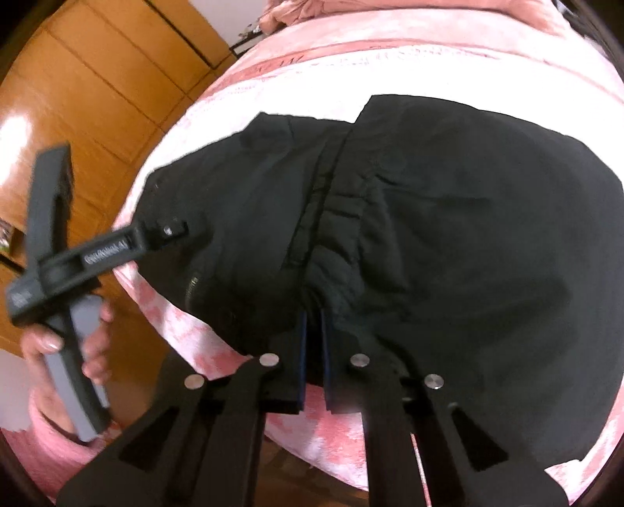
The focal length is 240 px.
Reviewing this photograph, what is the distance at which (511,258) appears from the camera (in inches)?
4.64

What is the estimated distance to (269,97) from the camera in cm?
40.9

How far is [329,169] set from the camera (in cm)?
19.5

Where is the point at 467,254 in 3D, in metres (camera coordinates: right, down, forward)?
(0.099, -0.001, 0.130)

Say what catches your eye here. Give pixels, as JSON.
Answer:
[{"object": "pink sleeve", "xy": [47, 441]}]

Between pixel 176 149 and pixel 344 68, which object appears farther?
pixel 176 149

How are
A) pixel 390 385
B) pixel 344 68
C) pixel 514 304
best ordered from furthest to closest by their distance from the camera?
pixel 344 68, pixel 514 304, pixel 390 385

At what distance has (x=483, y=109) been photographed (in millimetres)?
188

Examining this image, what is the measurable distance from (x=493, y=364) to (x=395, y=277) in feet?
0.29

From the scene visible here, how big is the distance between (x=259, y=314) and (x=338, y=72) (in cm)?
42.3

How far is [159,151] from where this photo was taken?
0.64 metres

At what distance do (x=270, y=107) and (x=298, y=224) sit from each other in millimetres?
330

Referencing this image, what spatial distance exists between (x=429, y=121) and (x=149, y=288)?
1.449 ft

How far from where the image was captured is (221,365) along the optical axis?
217 millimetres

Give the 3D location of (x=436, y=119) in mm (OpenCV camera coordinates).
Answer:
(114, -125, 170)

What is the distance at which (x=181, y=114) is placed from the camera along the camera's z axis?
1558mm

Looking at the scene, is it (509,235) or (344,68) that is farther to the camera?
(344,68)

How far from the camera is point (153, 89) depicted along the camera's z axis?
4.140 ft
